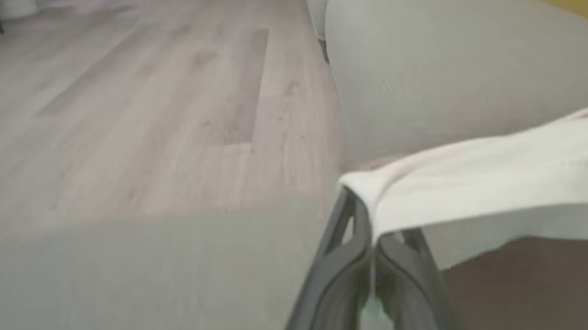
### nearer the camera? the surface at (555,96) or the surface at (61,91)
surface at (555,96)

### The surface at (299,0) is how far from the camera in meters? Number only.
2.77

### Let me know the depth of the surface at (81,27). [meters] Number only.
2.50

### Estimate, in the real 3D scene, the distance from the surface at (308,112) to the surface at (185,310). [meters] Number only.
1.10

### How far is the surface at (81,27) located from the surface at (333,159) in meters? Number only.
2.06

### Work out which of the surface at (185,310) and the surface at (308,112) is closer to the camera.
surface at (185,310)

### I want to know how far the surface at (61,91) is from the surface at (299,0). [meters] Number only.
1.65

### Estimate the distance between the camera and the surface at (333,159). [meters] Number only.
1.08

